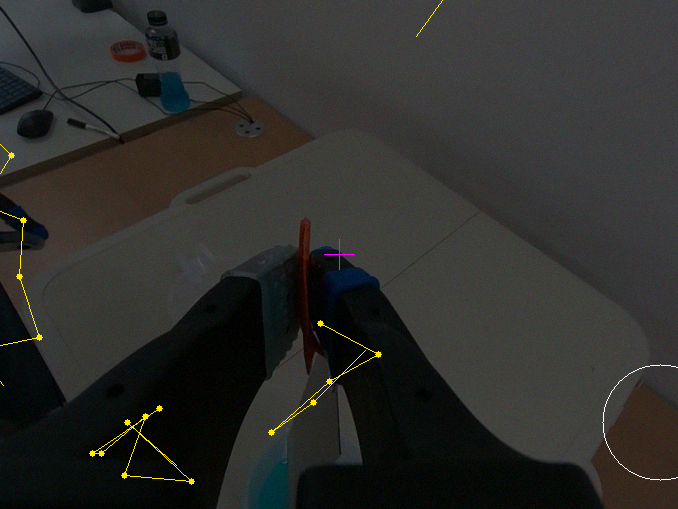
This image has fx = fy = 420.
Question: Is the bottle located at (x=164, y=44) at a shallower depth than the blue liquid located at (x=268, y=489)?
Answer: no

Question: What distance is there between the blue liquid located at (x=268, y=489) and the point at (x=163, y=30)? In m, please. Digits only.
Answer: 0.949

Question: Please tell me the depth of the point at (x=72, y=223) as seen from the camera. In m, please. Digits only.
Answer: 0.801

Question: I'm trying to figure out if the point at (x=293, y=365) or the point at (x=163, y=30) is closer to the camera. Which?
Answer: point at (x=293, y=365)

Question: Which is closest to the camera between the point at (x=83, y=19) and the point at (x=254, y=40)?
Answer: point at (x=254, y=40)

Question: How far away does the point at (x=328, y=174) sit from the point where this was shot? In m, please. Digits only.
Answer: 0.636

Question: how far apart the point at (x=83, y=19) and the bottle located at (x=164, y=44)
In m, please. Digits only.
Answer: 0.635

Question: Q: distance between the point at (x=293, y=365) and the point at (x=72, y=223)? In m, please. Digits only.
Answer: 0.625

